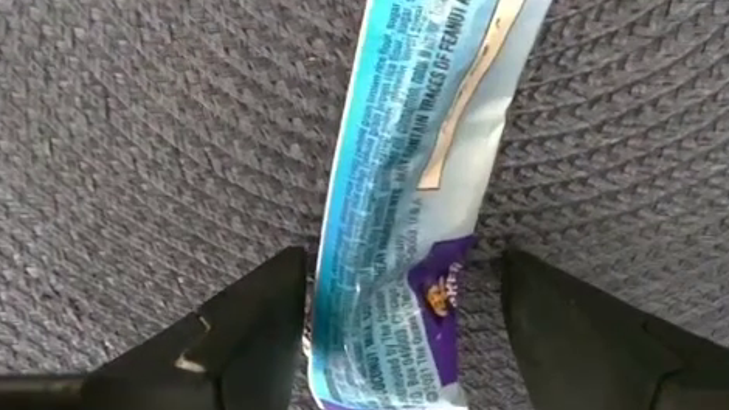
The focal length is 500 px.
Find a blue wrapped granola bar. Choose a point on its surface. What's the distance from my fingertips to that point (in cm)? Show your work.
Where the fingertips would meet: pixel (404, 270), depth ≈ 11.0 cm
Blue wrapped granola bar: pixel (424, 162), depth ≈ 9.1 cm
Ahead = object depth - fingertip depth = 9.1 - 11.0 = -1.9 cm
Right of the fingertips ≈ 0.2 cm
Down from the fingertips ≈ -2.3 cm
Distance = √(ahead² + right² + down²) = √((-1.9)² + 0.2² + (-2.3)²) = 3.0 cm
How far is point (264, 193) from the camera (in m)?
0.107
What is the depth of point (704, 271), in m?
0.106
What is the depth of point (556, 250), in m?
0.107
